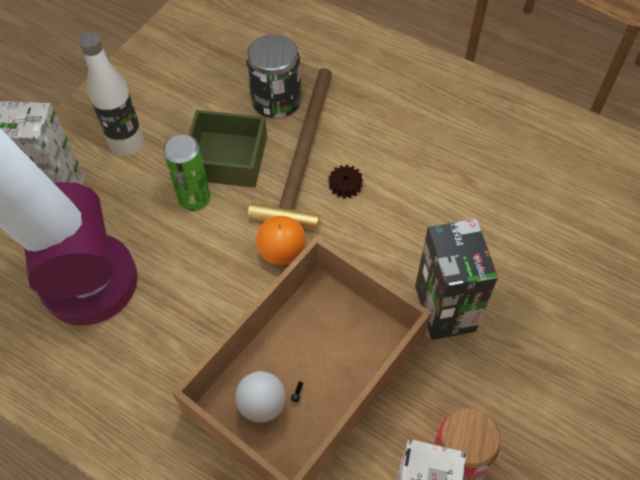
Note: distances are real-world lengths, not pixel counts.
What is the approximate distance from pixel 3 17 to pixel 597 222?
1989mm

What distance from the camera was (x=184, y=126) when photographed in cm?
127.8

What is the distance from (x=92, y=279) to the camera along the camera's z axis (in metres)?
1.00

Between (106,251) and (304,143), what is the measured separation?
39.3 cm

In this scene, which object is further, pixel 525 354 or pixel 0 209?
pixel 525 354

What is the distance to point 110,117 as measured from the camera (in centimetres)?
116.3

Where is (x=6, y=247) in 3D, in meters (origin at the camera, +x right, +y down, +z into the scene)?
(-0.490, 0.012, 1.152)

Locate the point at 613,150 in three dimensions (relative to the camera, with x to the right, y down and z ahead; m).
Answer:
(0.495, -0.151, 1.242)

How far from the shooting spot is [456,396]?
101.9cm

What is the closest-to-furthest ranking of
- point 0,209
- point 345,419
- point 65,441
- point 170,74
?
point 0,209 → point 345,419 → point 65,441 → point 170,74

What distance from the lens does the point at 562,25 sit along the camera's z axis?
7.569ft

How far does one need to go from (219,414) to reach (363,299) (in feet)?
0.88

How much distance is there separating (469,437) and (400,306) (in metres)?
0.22

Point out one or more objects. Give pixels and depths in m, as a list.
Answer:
- can (187,172): 1.094 m

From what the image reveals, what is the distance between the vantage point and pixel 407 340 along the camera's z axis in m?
0.98

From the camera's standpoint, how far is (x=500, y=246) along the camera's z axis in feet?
3.76

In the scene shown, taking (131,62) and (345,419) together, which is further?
(131,62)

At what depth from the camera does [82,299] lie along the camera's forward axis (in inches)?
41.87
